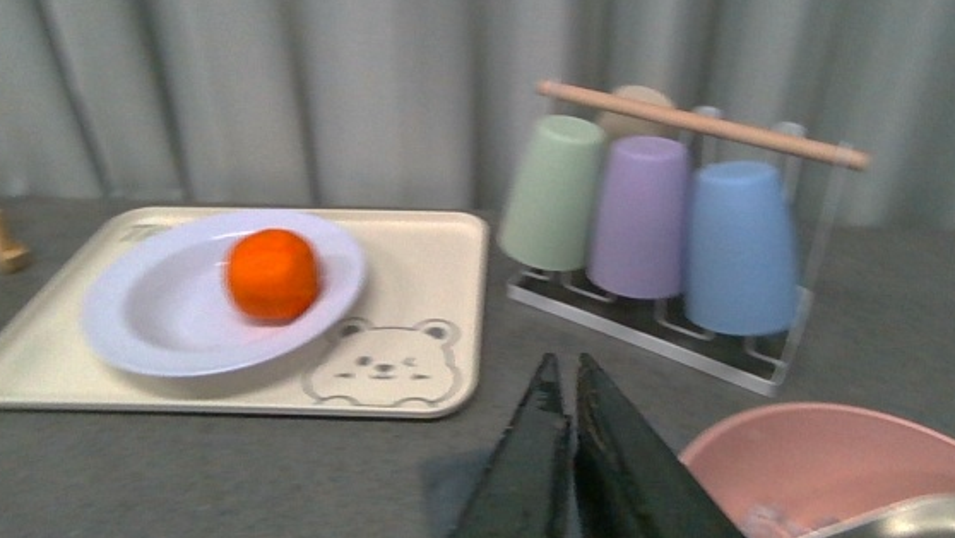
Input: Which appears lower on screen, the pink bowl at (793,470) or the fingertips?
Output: The pink bowl at (793,470).
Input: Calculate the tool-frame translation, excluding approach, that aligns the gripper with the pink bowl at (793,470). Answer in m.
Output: 0.157 metres to the right, 0.241 metres down.
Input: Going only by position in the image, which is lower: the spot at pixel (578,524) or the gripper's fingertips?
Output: The spot at pixel (578,524).
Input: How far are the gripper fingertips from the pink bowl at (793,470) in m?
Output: 0.340 metres.
